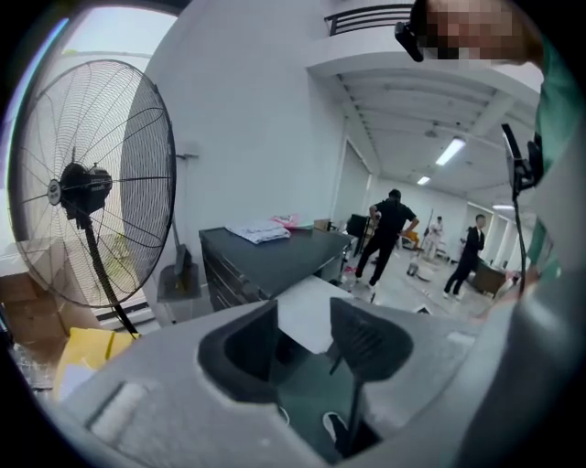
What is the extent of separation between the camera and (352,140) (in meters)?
2.33

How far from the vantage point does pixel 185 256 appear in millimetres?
620

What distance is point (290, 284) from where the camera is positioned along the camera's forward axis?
0.31 meters

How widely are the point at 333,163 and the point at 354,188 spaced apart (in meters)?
1.87

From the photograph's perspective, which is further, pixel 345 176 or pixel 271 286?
pixel 345 176

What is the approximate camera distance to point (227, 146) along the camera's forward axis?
0.71 m

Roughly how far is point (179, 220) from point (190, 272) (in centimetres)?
29.5

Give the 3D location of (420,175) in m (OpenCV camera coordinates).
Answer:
(4.220, -1.876, 3.632)

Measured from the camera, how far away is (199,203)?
2.273ft

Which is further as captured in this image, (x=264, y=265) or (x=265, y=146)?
(x=265, y=146)

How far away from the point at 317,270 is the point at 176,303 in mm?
701

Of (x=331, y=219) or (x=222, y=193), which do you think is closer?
(x=222, y=193)

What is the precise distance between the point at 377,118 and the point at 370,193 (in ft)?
10.69

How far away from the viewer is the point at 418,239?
378.8cm

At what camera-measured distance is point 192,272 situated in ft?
2.10

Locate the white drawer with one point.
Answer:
[306,305]

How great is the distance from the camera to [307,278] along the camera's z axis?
0.36m

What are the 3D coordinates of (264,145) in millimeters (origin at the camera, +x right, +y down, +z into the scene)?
(-249, -629, 915)
